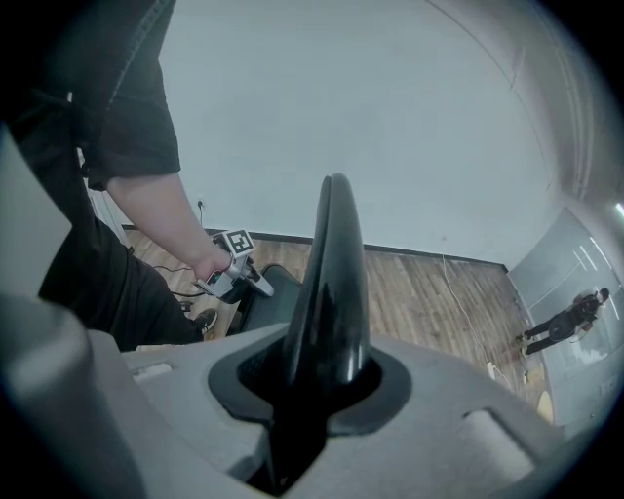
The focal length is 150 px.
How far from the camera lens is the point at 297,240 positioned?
1308 millimetres

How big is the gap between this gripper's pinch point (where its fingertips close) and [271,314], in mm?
269

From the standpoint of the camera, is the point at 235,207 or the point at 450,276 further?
the point at 450,276

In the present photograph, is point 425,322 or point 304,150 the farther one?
point 425,322

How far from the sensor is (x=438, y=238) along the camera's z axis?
1.394 meters

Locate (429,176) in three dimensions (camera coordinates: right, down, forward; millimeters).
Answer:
(892, -579, 895)

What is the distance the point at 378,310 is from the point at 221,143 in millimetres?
1603

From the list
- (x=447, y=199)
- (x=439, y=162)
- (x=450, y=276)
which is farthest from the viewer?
(x=450, y=276)

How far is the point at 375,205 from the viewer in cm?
110.0

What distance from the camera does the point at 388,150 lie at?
30.93 inches

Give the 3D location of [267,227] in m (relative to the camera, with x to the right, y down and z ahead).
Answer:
(-0.396, -0.205, 1.217)

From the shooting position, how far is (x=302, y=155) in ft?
2.690

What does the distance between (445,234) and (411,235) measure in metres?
0.482

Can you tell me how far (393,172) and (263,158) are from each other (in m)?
0.881

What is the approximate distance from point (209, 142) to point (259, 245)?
84.6cm

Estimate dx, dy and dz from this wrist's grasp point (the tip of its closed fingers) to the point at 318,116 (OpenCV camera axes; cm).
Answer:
(3.1, -81.0, 54.7)

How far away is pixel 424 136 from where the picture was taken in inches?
27.00

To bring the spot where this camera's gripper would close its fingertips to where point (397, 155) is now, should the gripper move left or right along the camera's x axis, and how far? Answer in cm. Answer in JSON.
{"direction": "right", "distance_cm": 56.3}

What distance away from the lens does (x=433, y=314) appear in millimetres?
1113

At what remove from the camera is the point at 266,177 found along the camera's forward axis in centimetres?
91.3

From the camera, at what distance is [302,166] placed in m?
0.871

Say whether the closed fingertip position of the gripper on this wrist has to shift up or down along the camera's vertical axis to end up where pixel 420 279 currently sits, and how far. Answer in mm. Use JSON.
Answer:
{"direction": "down", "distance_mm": 244}

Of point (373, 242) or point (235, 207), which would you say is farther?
point (373, 242)

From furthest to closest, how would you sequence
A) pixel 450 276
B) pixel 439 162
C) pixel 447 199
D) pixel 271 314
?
pixel 450 276
pixel 447 199
pixel 439 162
pixel 271 314

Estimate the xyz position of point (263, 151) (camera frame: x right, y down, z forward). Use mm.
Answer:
(-311, -621, 785)

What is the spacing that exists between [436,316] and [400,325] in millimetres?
499

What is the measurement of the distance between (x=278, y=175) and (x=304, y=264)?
2.308 feet
